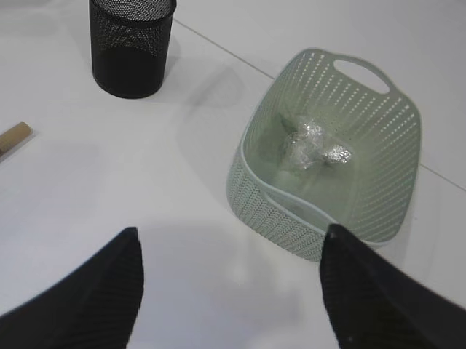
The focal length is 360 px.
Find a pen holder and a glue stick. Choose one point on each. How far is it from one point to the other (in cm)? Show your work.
Pen holder: at (132, 44), depth ≈ 34.2 cm
Glue stick: at (11, 139), depth ≈ 32.5 cm
Gap across the image ≈ 13.8 cm
Depth gap = 34.2 - 32.5 = 1.7 cm
Straight-line distance = √(gap across the image² + depth gap²) = √(13.8² + 1.7²) = 13.9 cm
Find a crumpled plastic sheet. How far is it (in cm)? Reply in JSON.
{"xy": [312, 145], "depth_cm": 38.2}
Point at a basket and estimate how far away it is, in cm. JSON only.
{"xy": [392, 188], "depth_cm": 35.1}
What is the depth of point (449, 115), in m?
0.546
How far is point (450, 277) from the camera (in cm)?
38.0
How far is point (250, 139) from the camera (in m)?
0.379
